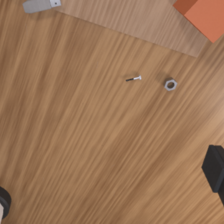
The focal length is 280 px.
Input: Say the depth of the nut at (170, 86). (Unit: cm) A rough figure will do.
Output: Looks like 40 centimeters.
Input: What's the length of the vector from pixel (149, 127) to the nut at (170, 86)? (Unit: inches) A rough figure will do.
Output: Straight line: 3 inches.
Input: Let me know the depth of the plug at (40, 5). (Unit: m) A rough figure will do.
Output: 0.32 meters, roughly.
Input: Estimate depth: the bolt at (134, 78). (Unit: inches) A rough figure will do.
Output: About 15 inches from the camera.
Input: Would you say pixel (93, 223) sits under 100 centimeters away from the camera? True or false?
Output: true
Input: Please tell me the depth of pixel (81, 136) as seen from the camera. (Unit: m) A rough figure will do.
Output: Roughly 0.44 meters from the viewpoint.
